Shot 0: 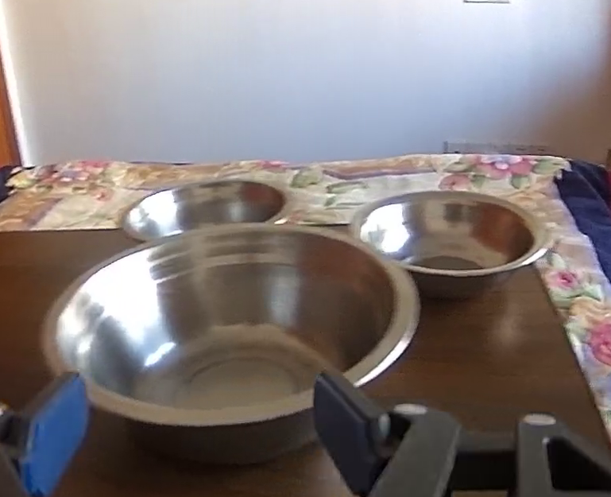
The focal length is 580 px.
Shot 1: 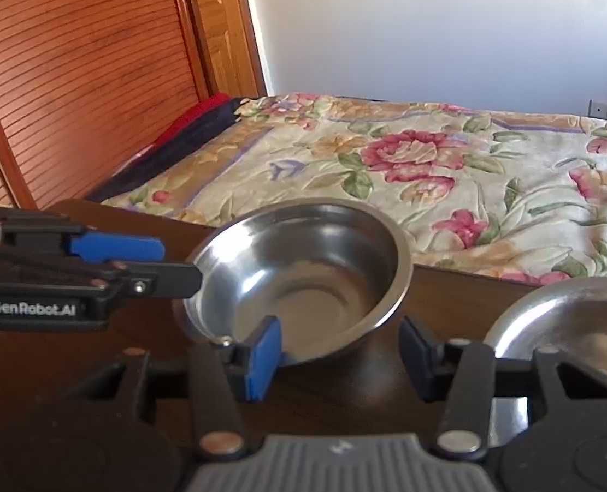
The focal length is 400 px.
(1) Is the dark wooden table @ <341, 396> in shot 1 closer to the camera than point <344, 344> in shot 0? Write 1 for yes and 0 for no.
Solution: 1
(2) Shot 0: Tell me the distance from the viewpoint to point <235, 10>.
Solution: 204 centimeters.
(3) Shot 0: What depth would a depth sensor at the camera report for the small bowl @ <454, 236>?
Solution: 42 centimeters.
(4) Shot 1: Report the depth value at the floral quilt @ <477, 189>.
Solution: 78 centimeters.
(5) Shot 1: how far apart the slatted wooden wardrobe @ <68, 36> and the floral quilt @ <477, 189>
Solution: 104 centimeters.
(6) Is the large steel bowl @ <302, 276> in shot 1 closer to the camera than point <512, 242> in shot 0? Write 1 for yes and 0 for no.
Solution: 1
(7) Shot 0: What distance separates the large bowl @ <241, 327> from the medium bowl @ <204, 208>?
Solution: 15 centimeters.
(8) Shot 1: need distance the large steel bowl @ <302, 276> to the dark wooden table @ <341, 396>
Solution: 6 centimeters.
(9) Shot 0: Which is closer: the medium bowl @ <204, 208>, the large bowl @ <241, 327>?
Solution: The large bowl.
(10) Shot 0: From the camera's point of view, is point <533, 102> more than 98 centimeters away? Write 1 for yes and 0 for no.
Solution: 1
